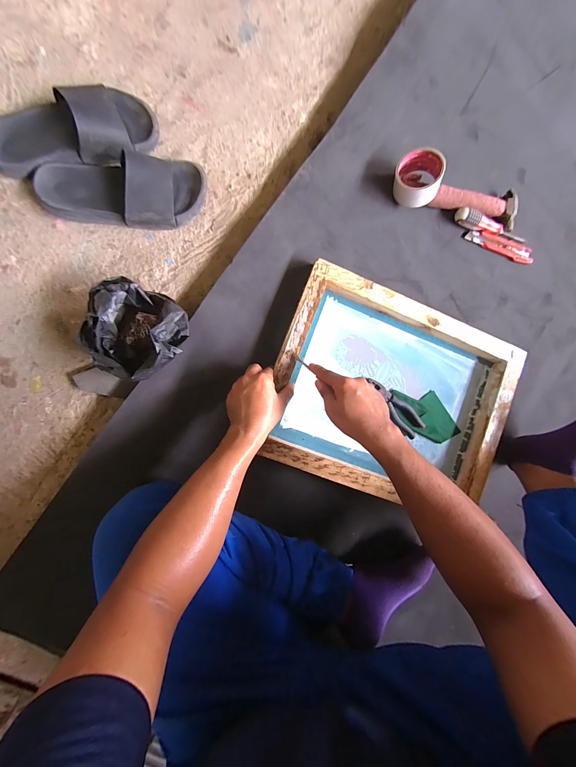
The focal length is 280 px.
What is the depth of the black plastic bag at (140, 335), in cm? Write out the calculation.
Endpoints: (88, 294), (187, 338)
Real size ≈ 18.6 cm
Size in the image = √((187 - 88)² + (338 - 294)²) = 108 px
Distance = focal length × real size / size in the image = 280 × 18.6 / 108 = 48.2 cm
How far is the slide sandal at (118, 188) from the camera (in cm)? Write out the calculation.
Endpoints: (31, 178), (204, 197)
Real size ≈ 30.6 cm
Size in the image = √((204 - 31)² + (197 - 178)²) = 174 px
Distance = focal length × real size / size in the image = 280 × 30.6 / 174 = 49.2 cm
